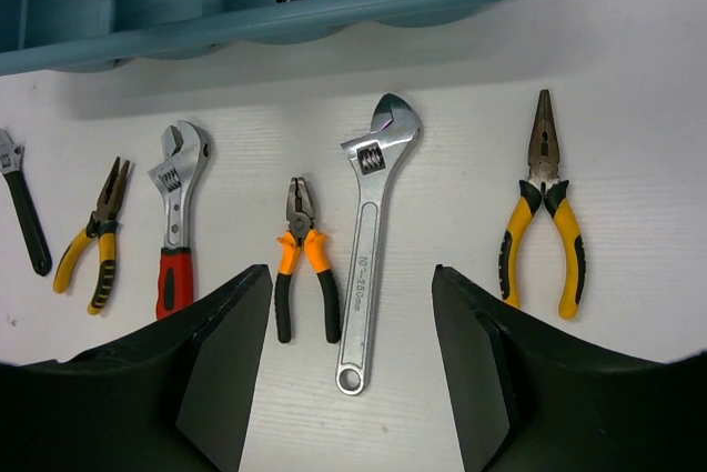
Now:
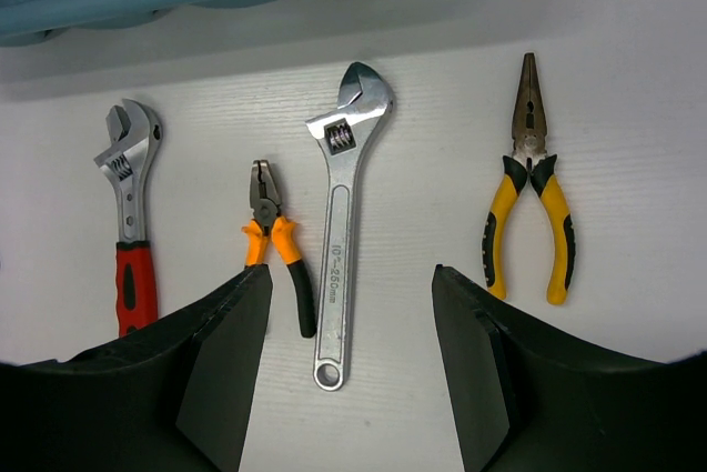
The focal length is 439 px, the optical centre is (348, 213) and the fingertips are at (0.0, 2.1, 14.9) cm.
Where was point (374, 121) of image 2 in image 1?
[403, 146]
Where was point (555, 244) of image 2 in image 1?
[567, 262]
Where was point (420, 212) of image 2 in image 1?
[441, 229]
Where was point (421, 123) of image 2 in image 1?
[445, 149]
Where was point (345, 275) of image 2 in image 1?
[370, 285]
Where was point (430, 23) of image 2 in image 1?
[455, 62]
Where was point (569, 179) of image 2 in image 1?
[581, 203]
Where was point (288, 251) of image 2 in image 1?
[318, 260]
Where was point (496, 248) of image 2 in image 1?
[512, 263]
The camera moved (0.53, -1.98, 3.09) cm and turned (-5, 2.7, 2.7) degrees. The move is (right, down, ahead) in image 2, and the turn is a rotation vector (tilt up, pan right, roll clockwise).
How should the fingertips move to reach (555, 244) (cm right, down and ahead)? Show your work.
Same point in image 1: (567, 262)
Lens distortion: small
Without the rotation = (567, 262) rotated by (5, -2.7, -2.7) degrees = (542, 213)
Parallax in y = 213 - 244 = -31 px
Pixels from centre = 213 - 213 = 0 px
Depth = (focal length * move down - pixels from centre * move ahead) / parallax = (439 * (-1.98) - 0 * 3.09) / (-31) = (-869.22 - 0) / (-31) = -869.22 / (-31) = 28.0 cm
Right of the camera = (x - centre x) * depth / focal length = (555 - 348) * 28.0 / 439 = 13.2 cm
Down from the camera = (y - centre y) * depth / focal length = (244 - 213) * 28.0 / 439 = 2.0 cm
Offset = (right, down, depth) - fingertips = (13.2, 2.0, 28.0) - (0.0, 2.1, 14.9) = (13.2, -0.1, 13.1) cm
If I closed now, would that point be between the fingertips? no
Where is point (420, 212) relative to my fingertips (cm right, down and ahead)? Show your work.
Same point in image 1: (441, 229)
Lens distortion: small
Without the rotation = (441, 229) rotated by (5, -2.7, -2.7) degrees = (419, 187)
Parallax in y = 187 - 212 = -25 px
Pixels from centre = 187 - 213 = -26 px
Depth = (focal length * move down - pixels from centre * move ahead) / parallax = (439 * (-1.98) - (-26) * 3.09) / (-25) = (-869.22 - (-80.34)) / (-25) = -788.88 / (-25) = 31.6 cm
Right of the camera = (x - centre x) * depth / focal length = (420 - 348) * 31.6 / 439 = 5.2 cm
Down from the camera = (y - centre y) * depth / focal length = (212 - 213) * 31.6 / 439 = -0.1 cm
Offset = (right, down, depth) - fingertips = (5.2, -0.1, 31.6) - (0.0, 2.1, 14.9) = (5.2, -2.2, 16.7) cm
If I closed now, would that point be between the fingertips? no
